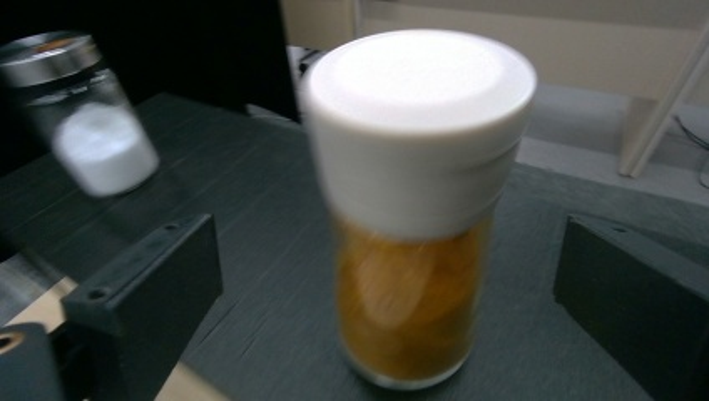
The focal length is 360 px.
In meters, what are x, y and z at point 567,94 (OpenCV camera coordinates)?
(1.093, -0.546, 1.834)

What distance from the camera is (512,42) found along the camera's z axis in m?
1.38

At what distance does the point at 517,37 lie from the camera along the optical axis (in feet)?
4.46

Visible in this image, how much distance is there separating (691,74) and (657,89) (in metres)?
0.09

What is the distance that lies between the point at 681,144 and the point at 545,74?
26.40 inches

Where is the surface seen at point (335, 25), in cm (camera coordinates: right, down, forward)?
(-8.0, -80.1, 164.8)

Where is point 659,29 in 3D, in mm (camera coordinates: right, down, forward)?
(964, -542, 1134)

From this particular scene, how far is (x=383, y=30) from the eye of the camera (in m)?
1.61

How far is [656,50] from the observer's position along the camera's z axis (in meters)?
1.17

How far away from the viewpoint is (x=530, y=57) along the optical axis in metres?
1.38

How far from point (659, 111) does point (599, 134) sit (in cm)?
32.8

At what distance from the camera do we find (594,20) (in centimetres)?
120.6

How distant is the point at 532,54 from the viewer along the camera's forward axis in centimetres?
136.7

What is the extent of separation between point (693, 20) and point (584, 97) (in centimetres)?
73.2

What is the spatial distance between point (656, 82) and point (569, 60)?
0.28 metres

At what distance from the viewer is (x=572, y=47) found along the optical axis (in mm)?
1287

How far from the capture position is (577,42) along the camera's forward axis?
1.27 meters
